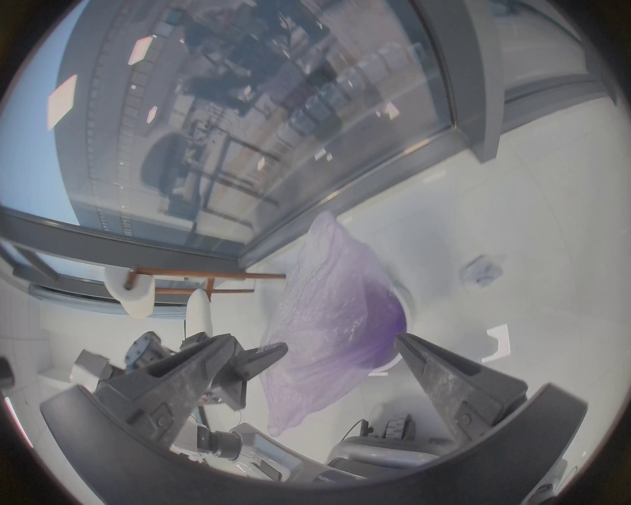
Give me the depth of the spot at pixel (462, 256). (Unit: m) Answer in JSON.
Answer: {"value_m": 0.407}
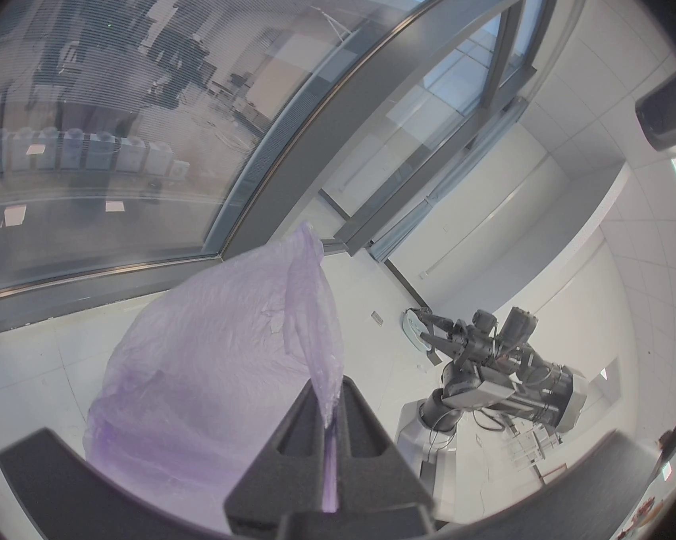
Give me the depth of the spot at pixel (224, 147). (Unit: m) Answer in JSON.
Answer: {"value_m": 0.452}
